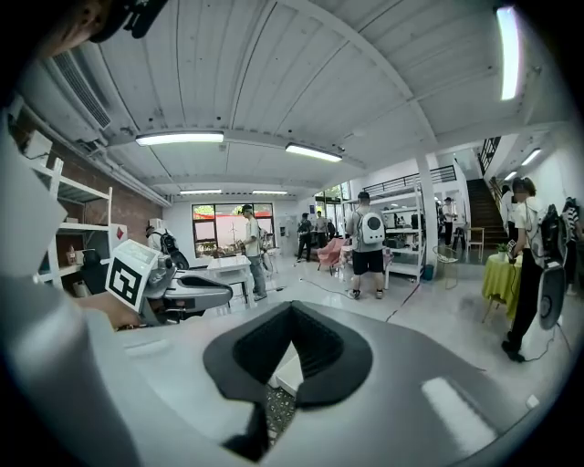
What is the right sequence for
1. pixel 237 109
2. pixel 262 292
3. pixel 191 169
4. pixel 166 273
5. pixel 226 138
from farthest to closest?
1. pixel 191 169
2. pixel 262 292
3. pixel 226 138
4. pixel 237 109
5. pixel 166 273

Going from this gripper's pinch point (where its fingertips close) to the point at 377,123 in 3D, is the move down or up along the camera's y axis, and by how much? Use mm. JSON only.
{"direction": "up", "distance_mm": 1912}

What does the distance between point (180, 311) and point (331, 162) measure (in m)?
3.810

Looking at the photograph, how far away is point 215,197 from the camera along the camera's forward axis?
15.358ft

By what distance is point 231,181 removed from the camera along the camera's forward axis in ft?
11.354

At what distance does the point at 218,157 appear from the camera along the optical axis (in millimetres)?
2517

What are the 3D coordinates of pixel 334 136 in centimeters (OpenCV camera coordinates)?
(79.8, -182.1, 221.7)

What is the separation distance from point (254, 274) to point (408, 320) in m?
2.359

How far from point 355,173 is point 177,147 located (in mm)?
4298

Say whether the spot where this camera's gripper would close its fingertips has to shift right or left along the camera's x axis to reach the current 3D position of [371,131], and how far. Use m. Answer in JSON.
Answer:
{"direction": "right", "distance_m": 1.480}

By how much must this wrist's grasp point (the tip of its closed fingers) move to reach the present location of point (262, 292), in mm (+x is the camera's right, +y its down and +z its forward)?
(-516, 997, 2190)

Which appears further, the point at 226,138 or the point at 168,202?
the point at 168,202

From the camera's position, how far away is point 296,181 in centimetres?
433.9

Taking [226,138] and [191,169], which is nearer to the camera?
[226,138]

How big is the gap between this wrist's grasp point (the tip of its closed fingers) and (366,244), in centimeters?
201.6

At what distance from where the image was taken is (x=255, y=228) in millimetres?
2244

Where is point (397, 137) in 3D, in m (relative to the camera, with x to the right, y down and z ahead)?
(2.110, -1.921, 2.019)

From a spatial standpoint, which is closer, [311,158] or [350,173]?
[311,158]

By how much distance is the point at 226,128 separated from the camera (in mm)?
1740

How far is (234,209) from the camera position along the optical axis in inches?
194.85

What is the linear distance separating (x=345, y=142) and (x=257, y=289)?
331.2 centimetres

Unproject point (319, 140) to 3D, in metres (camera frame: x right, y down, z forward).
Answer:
(0.539, -1.802, 2.340)

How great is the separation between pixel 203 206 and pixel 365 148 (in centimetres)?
543.0

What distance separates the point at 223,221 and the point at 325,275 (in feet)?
13.172

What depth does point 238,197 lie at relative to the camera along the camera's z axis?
4952 mm

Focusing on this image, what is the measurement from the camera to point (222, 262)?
2.004 meters

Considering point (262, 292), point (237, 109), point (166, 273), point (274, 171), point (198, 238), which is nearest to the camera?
point (166, 273)
